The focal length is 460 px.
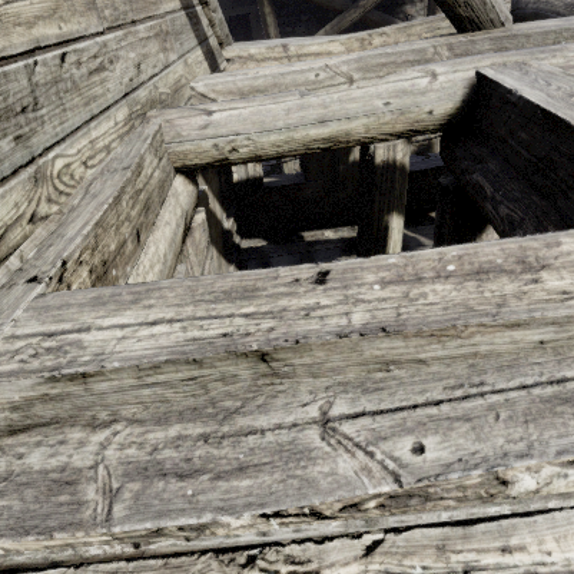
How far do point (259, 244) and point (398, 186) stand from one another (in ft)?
11.8

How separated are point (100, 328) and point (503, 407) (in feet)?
3.38

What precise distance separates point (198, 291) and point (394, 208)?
13.6ft

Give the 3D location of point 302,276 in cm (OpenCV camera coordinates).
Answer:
(5, -3, 135)

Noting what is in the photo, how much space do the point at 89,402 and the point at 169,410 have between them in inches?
8.5

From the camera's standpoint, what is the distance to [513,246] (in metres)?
1.34

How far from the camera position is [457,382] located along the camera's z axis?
3.51 ft

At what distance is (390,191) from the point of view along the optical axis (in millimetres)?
4980

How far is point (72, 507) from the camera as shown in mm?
989

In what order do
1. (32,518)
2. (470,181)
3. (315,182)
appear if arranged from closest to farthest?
(32,518) → (470,181) → (315,182)

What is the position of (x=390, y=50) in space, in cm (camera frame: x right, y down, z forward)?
(96, -219, 420)

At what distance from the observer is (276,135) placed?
307 cm

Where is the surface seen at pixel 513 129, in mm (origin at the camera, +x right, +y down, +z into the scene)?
(1275, -885, 2535)

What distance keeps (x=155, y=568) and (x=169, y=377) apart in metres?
0.41

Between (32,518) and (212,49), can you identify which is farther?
(212,49)

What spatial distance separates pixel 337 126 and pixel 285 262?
459 cm

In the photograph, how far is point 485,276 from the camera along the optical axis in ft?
4.05

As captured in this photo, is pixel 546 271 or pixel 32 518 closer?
pixel 32 518

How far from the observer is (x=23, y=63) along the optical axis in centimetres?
188

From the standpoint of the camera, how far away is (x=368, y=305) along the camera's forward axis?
1.18 meters

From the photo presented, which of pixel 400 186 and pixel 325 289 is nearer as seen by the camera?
pixel 325 289

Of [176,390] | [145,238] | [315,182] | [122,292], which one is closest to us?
[176,390]

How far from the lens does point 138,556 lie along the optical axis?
0.94 metres
